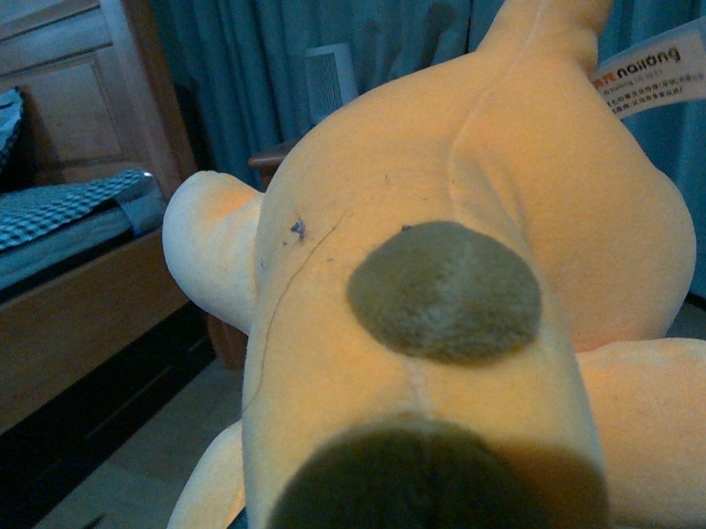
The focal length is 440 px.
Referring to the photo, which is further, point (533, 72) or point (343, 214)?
point (533, 72)

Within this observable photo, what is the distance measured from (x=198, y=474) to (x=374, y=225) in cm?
7.9

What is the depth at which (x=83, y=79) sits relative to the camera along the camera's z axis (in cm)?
88.4

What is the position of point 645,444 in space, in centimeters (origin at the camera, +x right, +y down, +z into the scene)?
(5.2, 3.1, 7.8)

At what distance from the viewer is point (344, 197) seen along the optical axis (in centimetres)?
7.4

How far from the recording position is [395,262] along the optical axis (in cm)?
6.2

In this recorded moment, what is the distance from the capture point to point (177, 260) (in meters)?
0.12

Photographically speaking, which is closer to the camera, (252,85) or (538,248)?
(538,248)

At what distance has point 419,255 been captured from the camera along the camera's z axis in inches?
2.44

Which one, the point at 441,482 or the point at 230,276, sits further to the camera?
the point at 230,276

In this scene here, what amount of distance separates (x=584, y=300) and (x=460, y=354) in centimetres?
5.4

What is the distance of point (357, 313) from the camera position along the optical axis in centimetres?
6.1

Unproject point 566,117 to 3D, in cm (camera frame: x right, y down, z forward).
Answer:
(5.0, -3.6, 10.2)

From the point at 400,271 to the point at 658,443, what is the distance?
5.9cm

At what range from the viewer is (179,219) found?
12.9 cm

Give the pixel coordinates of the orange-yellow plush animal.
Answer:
(441,220)

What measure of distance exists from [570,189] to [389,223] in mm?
51

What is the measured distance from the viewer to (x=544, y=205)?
0.305 feet
